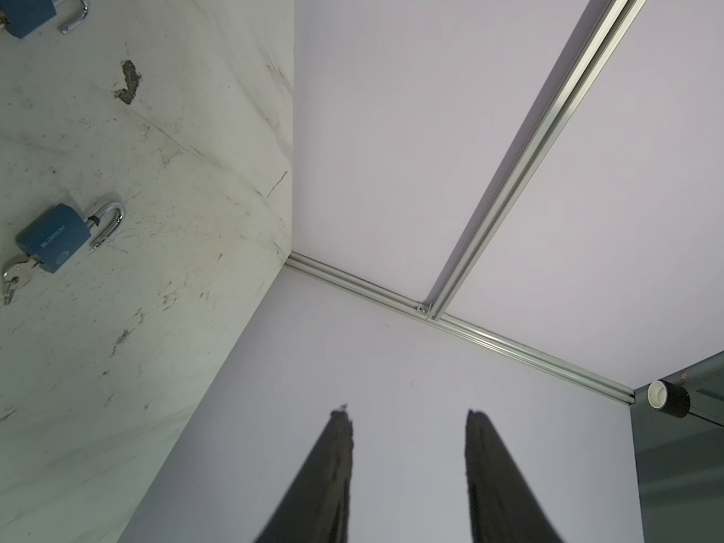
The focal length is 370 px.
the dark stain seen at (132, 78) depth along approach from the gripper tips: 25.0 cm
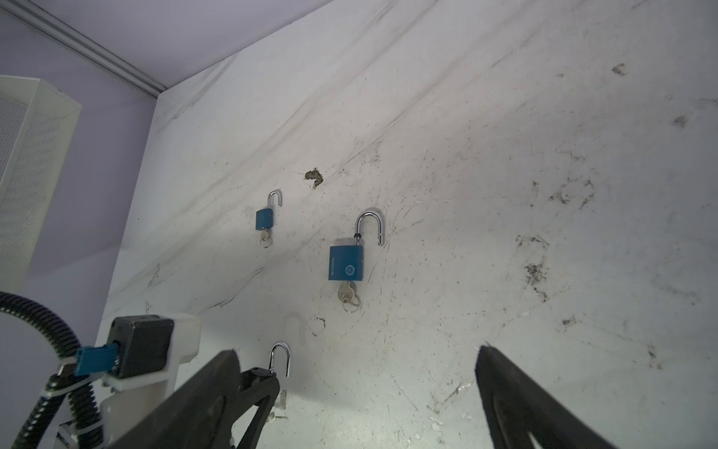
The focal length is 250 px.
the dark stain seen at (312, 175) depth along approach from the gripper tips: 26.0 cm
